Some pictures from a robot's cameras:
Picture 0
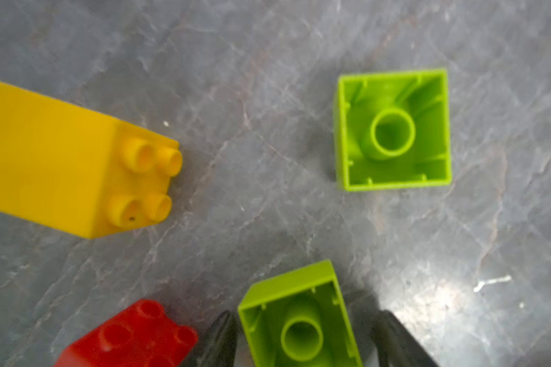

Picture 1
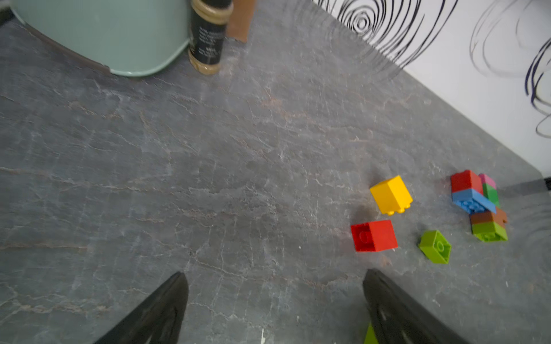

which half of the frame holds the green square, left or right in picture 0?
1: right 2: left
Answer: 1
